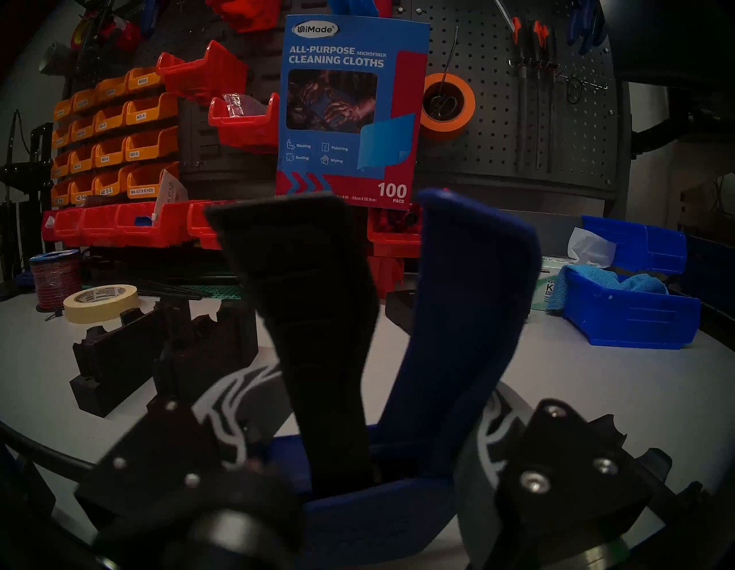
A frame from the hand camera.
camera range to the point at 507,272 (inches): 2.5
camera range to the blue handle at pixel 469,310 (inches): 2.7
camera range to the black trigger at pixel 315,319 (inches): 2.5
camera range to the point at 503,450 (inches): 2.7
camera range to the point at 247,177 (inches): 22.2
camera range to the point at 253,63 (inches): 19.6
